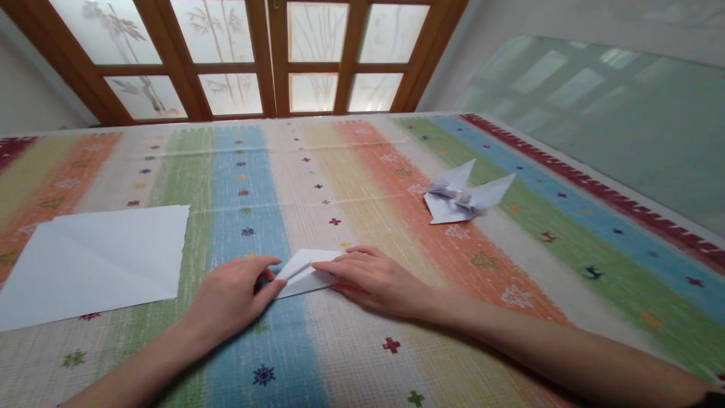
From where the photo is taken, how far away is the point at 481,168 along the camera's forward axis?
64.1 cm

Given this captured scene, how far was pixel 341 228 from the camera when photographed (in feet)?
1.278

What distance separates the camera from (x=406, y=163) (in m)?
0.592

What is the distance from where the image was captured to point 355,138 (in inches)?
25.80

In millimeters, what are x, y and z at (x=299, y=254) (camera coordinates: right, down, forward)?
(-93, 101, 327)

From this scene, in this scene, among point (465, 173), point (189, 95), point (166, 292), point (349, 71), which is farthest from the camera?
point (349, 71)

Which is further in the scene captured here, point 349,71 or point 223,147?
point 349,71

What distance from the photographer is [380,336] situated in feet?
0.876

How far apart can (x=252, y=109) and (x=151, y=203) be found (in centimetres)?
191.9

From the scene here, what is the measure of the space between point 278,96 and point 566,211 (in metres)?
2.042

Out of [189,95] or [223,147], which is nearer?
[223,147]

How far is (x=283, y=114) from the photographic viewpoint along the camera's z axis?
6.680 ft

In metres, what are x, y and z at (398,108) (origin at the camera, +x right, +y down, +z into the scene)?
(0.270, -1.070, 2.255)

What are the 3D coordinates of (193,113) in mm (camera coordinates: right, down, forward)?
(-1357, -981, 1726)

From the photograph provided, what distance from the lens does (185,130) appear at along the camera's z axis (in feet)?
1.816

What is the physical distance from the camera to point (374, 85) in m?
2.049

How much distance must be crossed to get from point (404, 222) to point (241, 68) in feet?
6.437

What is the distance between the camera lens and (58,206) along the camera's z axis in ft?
0.974

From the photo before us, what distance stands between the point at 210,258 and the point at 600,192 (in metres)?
0.797

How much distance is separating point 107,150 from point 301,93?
1.775m

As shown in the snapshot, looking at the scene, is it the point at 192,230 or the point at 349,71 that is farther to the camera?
the point at 349,71

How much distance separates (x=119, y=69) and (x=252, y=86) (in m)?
0.828

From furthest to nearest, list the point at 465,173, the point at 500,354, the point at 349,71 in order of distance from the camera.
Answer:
the point at 349,71 → the point at 465,173 → the point at 500,354
